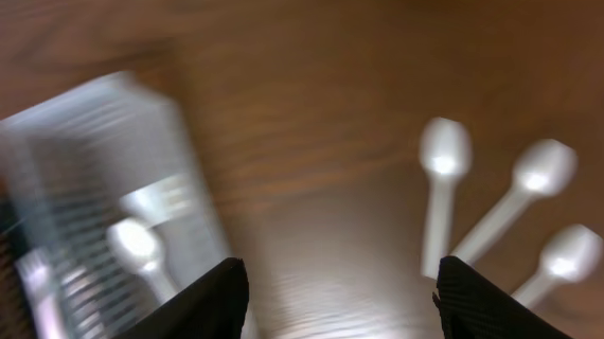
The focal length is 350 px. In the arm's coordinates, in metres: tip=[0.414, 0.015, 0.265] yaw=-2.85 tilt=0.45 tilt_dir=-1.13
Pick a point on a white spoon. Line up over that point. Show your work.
White spoon: at (545, 166)
Spot straight below the gripper: (356, 194)
Offset right in the image ~ 0.195 m
Offset up in the image ~ 0.030 m
Image right, in the arm's axes = (cos(yaw), sin(yaw)) = (cos(-2.85), sin(-2.85)) = (-0.958, -0.287)
Image up, in the arm's axes = (-sin(yaw), cos(yaw)) = (0.287, -0.958)
Move = offset right * image right + offset up * image up = 0.195 * (-0.958, -0.287) + 0.030 * (0.287, -0.958) = (-0.178, -0.085) m
New position = tip + move = (0.414, 0.015) + (-0.178, -0.085) = (0.236, -0.070) m
Length of the move = sqrt((-0.178)**2 + (-0.085)**2) = 0.197 m
Lined up already (within 0.02 m)? 0.197 >= 0.02, so no
